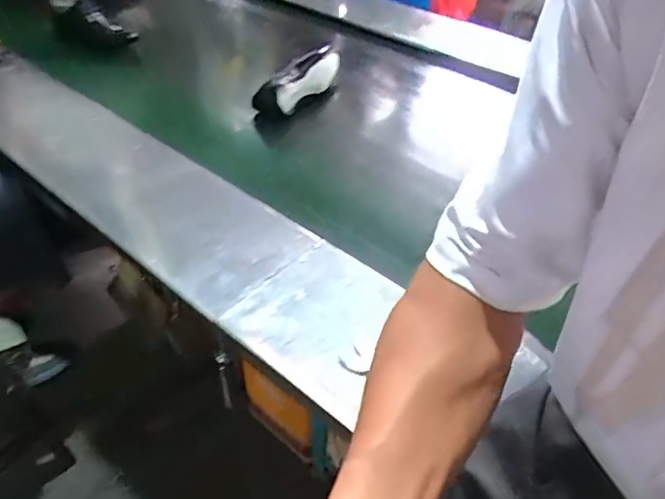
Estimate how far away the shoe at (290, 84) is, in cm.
125.1
